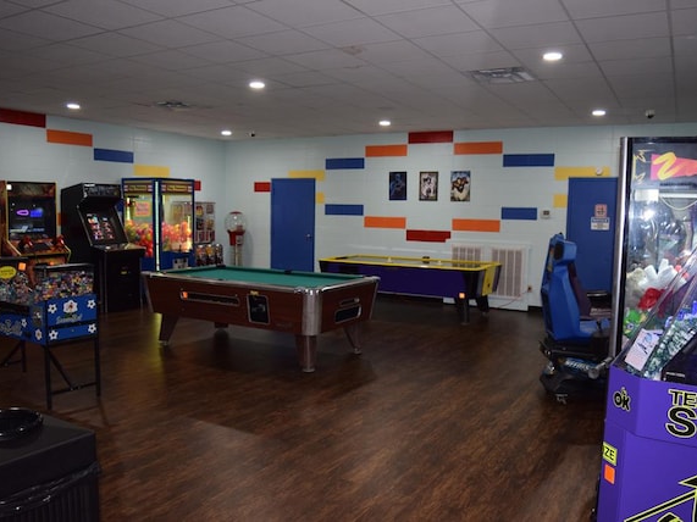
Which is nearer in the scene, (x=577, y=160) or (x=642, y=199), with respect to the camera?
(x=642, y=199)

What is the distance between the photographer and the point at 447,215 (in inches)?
360

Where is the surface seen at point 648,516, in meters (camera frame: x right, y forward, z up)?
(1.10, 2.19, -0.94)

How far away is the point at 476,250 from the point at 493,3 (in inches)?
227

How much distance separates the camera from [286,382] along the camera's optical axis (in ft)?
16.3

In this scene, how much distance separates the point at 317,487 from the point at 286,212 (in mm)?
7822

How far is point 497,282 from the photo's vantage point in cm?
810

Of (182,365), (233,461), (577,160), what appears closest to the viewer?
(233,461)

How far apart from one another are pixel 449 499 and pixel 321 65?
353 centimetres

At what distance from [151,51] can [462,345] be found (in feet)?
13.3

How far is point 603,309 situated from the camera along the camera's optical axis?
488cm

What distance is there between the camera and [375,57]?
185 inches

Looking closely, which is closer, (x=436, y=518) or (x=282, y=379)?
(x=436, y=518)

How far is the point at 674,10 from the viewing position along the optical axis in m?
3.39

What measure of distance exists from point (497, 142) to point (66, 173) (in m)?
6.14

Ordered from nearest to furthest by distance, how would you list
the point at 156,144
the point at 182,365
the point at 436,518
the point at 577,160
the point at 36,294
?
the point at 436,518, the point at 36,294, the point at 182,365, the point at 577,160, the point at 156,144

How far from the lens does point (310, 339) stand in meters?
5.21

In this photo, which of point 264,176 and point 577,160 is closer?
point 577,160

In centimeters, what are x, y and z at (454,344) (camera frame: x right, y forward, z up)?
(113, 638, -89)

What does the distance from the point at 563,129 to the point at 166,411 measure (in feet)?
21.3

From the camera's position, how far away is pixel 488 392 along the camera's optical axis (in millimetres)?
4784

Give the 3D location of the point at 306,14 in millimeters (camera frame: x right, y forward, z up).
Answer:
(-254, 3694, 1516)

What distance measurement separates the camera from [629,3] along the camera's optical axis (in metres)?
3.30
